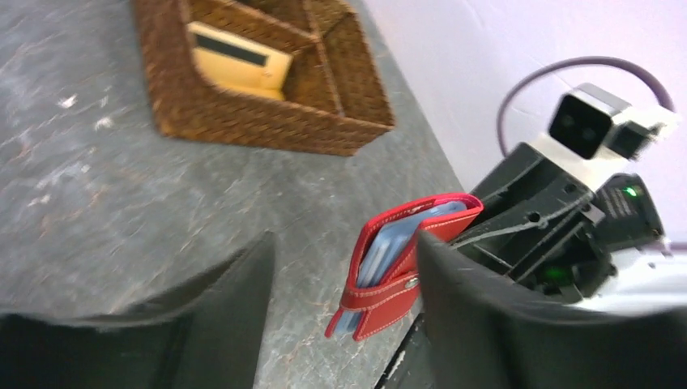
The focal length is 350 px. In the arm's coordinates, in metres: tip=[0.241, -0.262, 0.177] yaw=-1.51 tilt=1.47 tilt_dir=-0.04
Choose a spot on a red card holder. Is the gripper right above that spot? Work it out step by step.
Red card holder: at (385, 300)
Going straight down, the gripper lands at: (183, 310)
Error right in the picture ≈ 0.068 m
Error up in the picture ≈ -0.006 m (measured parallel to the ground, though from here the point appears above the landing spot)
Picture right, in the arm's axes = (cos(yaw), sin(yaw)) = (cos(-1.51), sin(-1.51)) = (0.061, -0.998)
Picture up, in the arm's axes = (-sin(yaw), cos(yaw)) = (0.998, 0.061)
Move = error right * picture right + error up * picture up = 0.068 * (0.061, -0.998) + (-0.006) * (0.998, 0.061) = (-0.002, -0.068) m
Target = tip + move = (0.241, -0.262) + (-0.002, -0.068) = (0.239, -0.330) m
Distance to move = sqrt((-0.002)^2 + (-0.068)^2) = 0.068 m
Lined up (within 0.02 m)? 0.068 >= 0.02, so no
